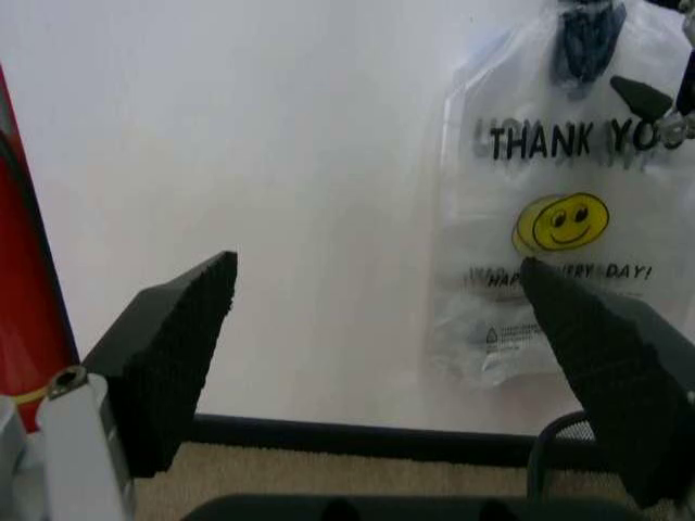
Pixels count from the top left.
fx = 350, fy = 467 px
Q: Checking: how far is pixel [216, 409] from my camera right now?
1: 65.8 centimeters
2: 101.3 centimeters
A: 1: 65.8 centimeters
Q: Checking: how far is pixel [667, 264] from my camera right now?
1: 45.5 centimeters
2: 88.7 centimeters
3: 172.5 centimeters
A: 1: 45.5 centimeters
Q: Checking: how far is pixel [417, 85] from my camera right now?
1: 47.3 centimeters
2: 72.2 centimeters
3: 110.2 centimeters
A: 1: 47.3 centimeters
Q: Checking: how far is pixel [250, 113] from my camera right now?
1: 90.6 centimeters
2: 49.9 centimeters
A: 2: 49.9 centimeters
